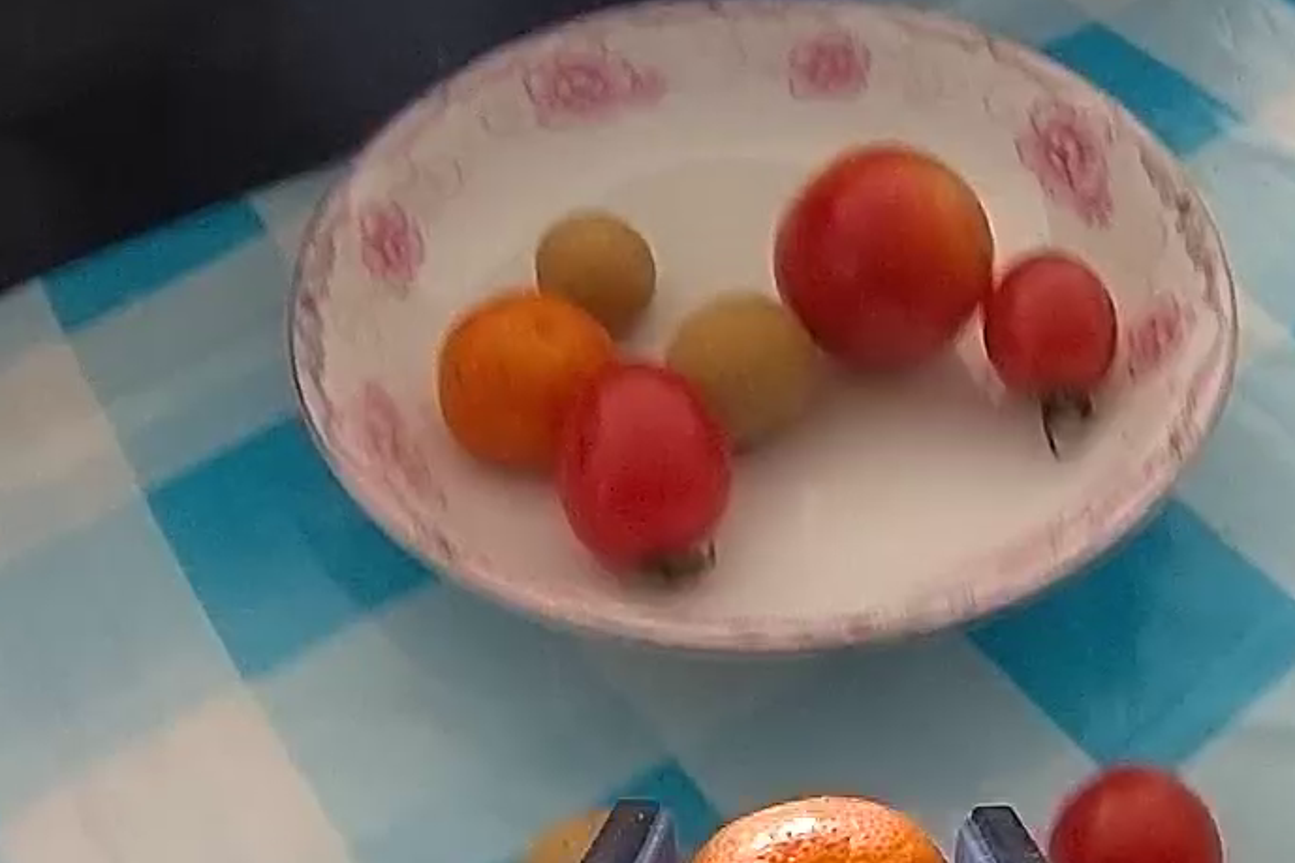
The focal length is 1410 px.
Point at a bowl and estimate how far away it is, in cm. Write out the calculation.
Location: (765, 320)
Endpoints: (290, 325), (1235, 325)
Span in the image = 1235 - 290 = 945 px
Actual span: about 17.9 cm
Distance from the camera = focal length * actual span / span in the image = 1410 * 17.9 / 945 = 26.7 cm
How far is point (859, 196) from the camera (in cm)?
25.9
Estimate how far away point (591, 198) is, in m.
0.31
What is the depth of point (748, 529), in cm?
25.7
